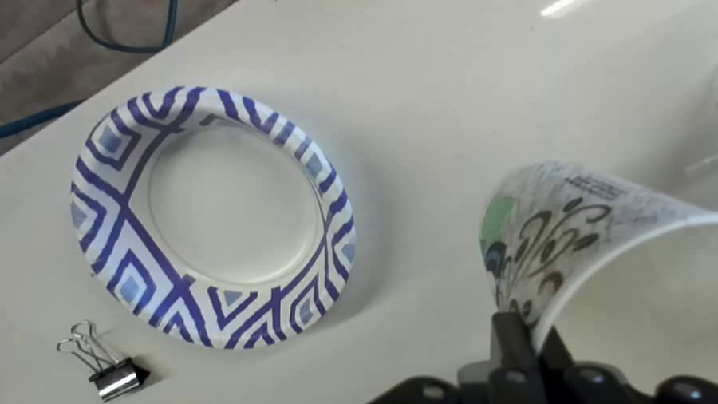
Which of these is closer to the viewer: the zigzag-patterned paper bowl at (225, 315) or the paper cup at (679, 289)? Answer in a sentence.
Between the zigzag-patterned paper bowl at (225, 315) and the paper cup at (679, 289), the one more in the foreground is the paper cup.
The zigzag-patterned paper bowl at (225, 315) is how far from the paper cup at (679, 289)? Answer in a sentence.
The actual distance between the paper cup at (679, 289) and the zigzag-patterned paper bowl at (225, 315) is close to 25.9 centimetres.
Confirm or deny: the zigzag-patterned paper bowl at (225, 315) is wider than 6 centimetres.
yes
